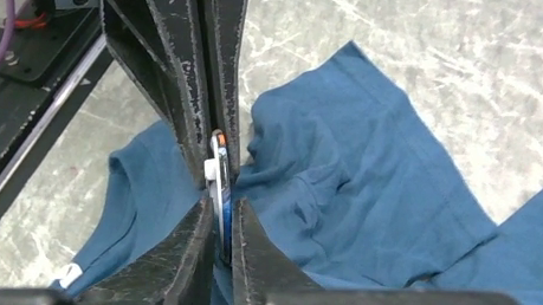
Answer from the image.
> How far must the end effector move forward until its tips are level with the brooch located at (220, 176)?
0.012m from the fingertips.
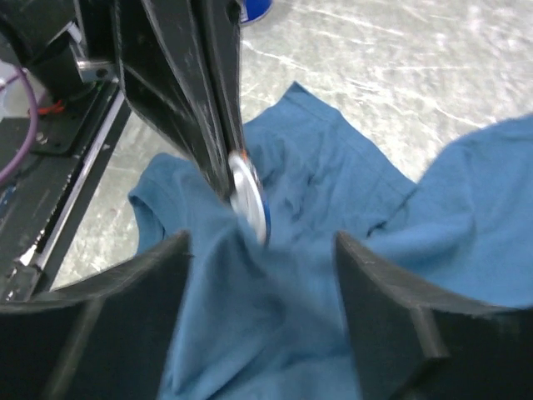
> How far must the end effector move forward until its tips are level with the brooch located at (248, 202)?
0.011m from the fingertips.
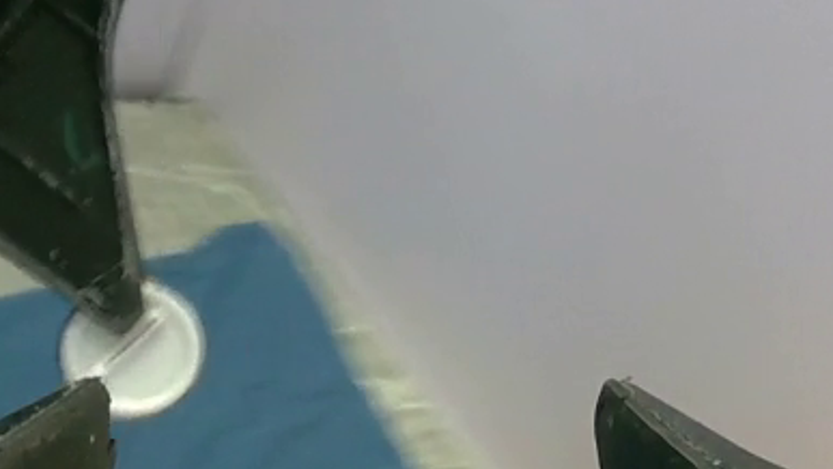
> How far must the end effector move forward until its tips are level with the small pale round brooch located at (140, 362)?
0.069m from the fingertips.
